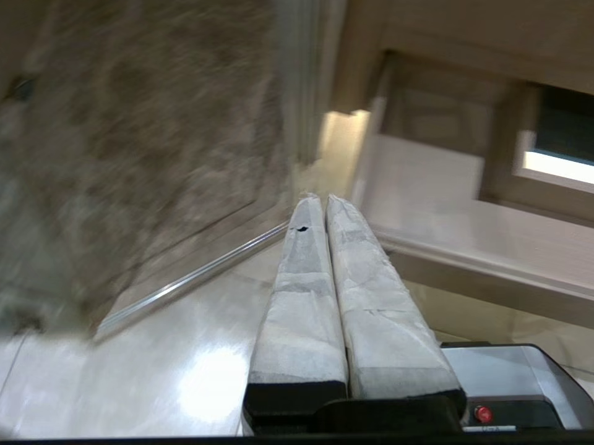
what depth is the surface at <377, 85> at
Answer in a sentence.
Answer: Looking through the camera, the surface at <377, 85> is about 703 mm away.
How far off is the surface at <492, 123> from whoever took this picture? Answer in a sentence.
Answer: Seen from the camera, the surface at <492, 123> lies at a depth of 794 mm.
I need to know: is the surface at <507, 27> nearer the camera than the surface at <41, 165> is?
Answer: Yes
